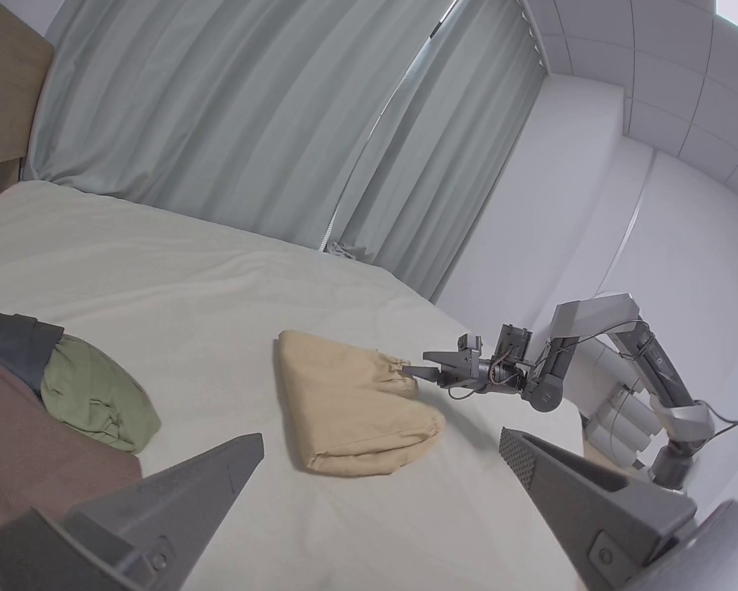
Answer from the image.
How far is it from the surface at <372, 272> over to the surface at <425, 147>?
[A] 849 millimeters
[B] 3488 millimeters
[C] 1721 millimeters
A
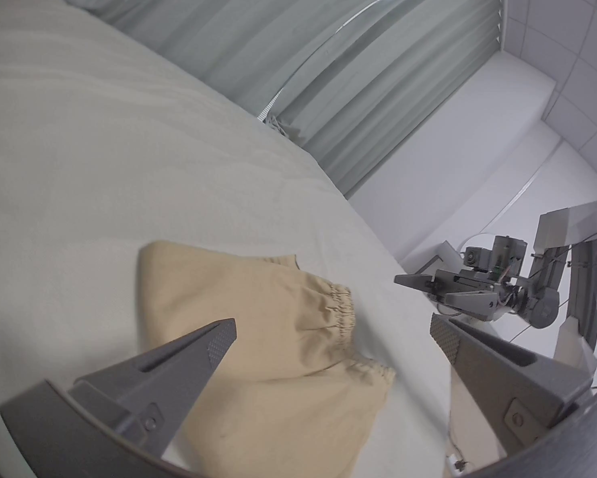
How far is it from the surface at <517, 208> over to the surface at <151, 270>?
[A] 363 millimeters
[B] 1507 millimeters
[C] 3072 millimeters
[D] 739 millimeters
C
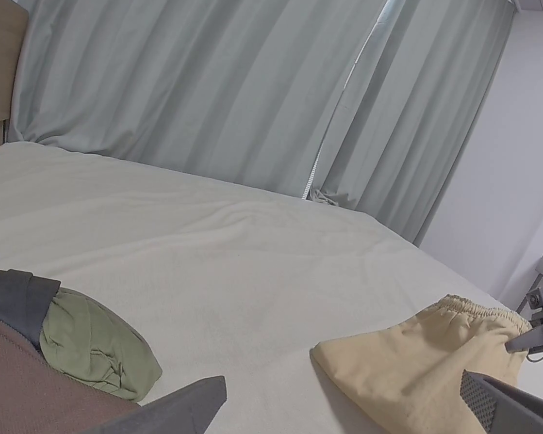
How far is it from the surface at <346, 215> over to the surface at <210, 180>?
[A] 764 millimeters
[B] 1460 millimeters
A
